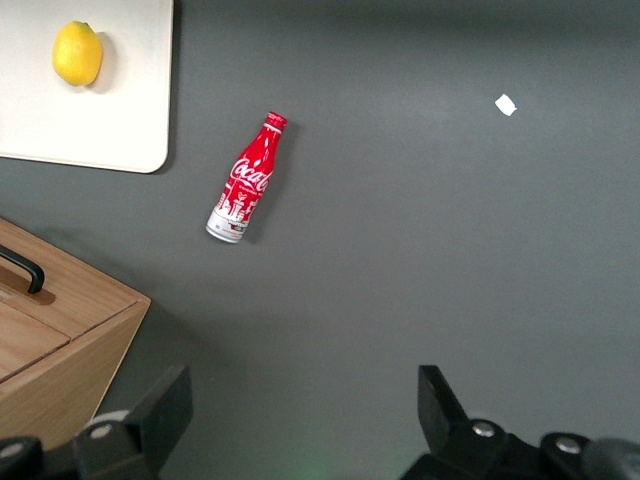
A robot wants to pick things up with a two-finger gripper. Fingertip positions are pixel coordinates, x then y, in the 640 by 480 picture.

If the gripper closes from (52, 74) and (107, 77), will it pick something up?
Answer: Yes

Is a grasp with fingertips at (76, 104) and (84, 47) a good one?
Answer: No

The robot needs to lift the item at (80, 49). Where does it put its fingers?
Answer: [[53, 39], [109, 72]]

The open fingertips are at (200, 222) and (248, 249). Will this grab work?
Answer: No

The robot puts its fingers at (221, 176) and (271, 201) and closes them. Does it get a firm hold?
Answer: Yes

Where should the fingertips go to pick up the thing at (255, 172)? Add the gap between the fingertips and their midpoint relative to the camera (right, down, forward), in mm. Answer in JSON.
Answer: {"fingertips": [[229, 166], [274, 189]], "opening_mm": 70, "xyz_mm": [-102, -89, 544]}

